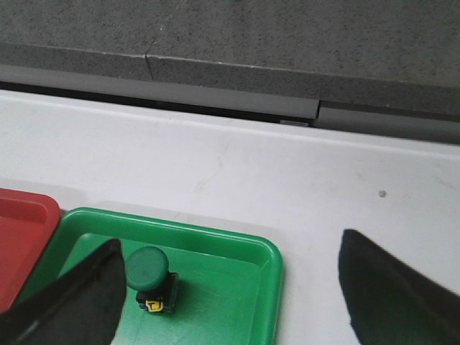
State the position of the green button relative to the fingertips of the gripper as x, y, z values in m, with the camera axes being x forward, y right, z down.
(0.183, -0.070, 0.052)
